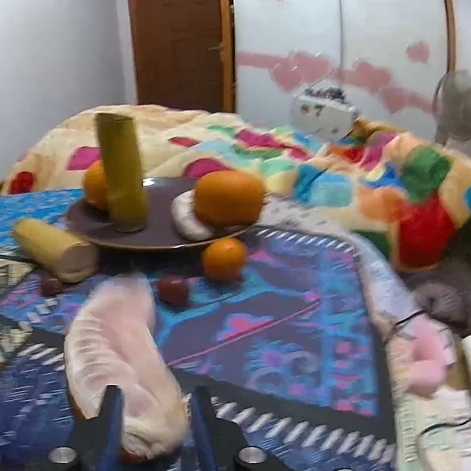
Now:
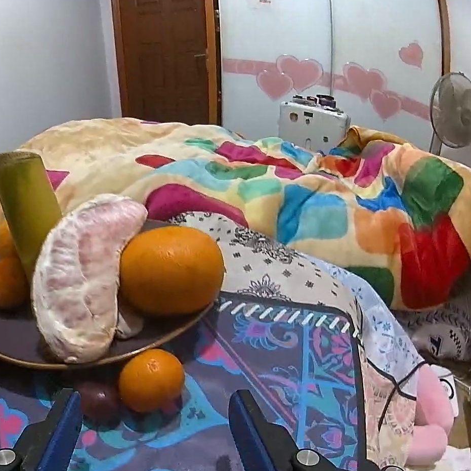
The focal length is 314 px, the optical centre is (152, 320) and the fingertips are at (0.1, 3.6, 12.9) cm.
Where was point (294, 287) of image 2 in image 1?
[311, 223]
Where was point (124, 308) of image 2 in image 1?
[198, 220]
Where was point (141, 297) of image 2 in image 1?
[213, 210]
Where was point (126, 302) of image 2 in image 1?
[199, 216]
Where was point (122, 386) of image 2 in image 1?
[205, 260]
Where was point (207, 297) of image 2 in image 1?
[256, 214]
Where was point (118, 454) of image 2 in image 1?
[206, 305]
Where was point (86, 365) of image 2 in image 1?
[181, 247]
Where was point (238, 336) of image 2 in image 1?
[274, 248]
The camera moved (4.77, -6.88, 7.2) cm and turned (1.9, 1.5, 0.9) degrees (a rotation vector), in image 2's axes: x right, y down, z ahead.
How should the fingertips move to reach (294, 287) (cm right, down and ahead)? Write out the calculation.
Match in image 1: (311, 223)
Lens distortion: too large to triangulate
Estimated depth ≈ 22.2 cm
Right of the camera ≈ 10.9 cm
Down from the camera ≈ -2.6 cm
Offset = (right, down, depth) - fingertips = (10.9, -2.6, 22.2) - (0.1, 3.6, 12.9) = (10.8, -6.2, 9.3) cm
Between the fingers? no
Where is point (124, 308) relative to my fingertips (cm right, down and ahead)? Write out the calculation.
Match in image 1: (198, 220)
Lens distortion: too large to triangulate
Estimated depth ≈ 18.4 cm
Right of the camera = (x - centre x) × depth / focal length = (124 - 152) × 18.4 / 314 = -1.6 cm
Down from the camera = (y - centre y) × depth / focal length = (308 - 320) × 18.4 / 314 = -0.7 cm
Offset = (right, down, depth) - fingertips = (-1.6, -0.7, 18.4) - (0.1, 3.6, 12.9) = (-1.7, -4.3, 5.5) cm
Between the fingers? no
